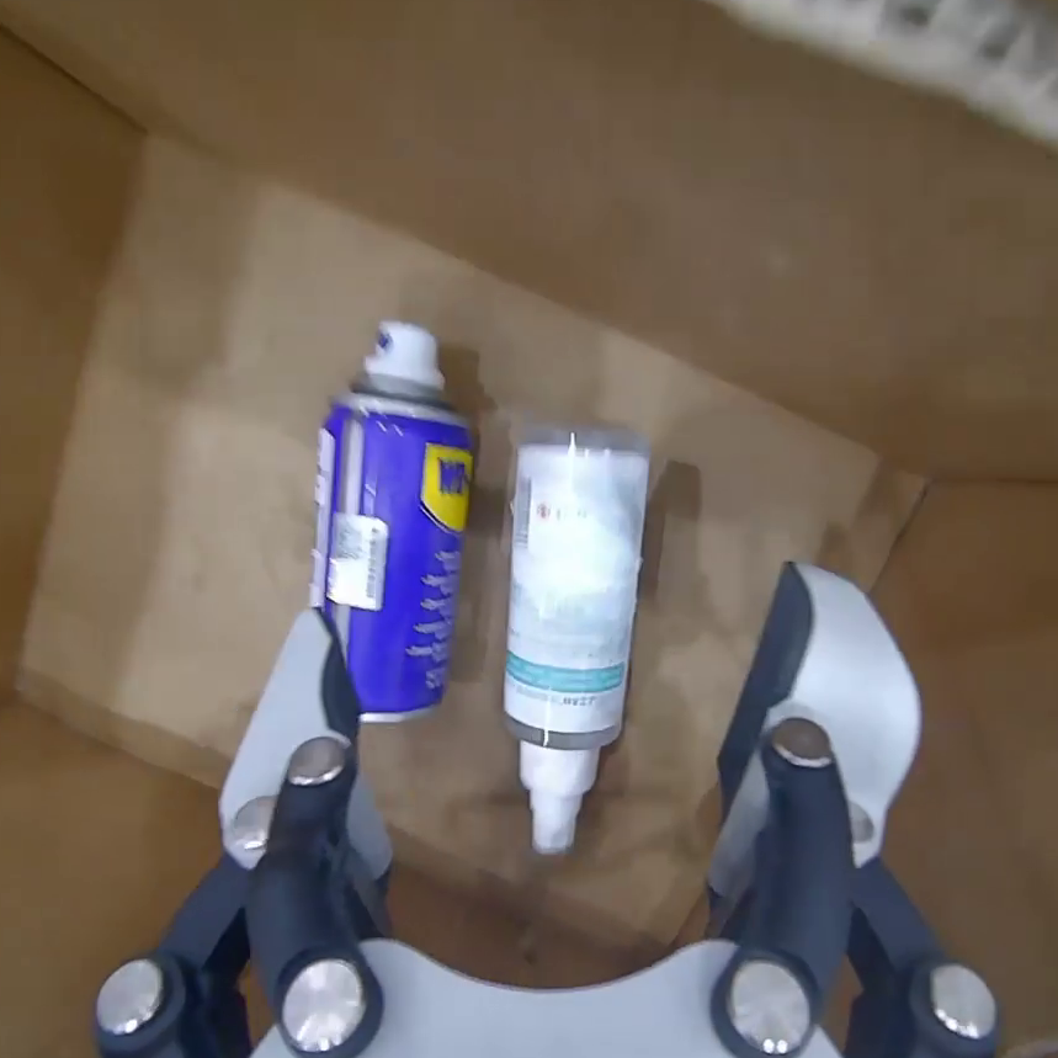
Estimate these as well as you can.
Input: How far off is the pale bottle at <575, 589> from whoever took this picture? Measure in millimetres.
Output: The z-distance from the camera to the pale bottle at <575, 589> is 169 mm.
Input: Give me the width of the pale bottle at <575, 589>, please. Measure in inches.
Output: Edge to edge, the pale bottle at <575, 589> spans 1.5 in.
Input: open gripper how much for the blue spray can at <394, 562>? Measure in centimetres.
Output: Side to side, the width of the blue spray can at <394, 562> is about 4.4 cm.
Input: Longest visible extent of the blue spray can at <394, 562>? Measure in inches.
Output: Physically, the blue spray can at <394, 562> is about 4.7 in in length.
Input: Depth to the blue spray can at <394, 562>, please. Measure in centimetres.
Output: In camera coordinates, the blue spray can at <394, 562> has a depth of 17.5 cm.
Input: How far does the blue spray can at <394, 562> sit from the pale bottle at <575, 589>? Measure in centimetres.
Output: Straight-line distance, the pale bottle at <575, 589> to the blue spray can at <394, 562>: 5.4 cm.
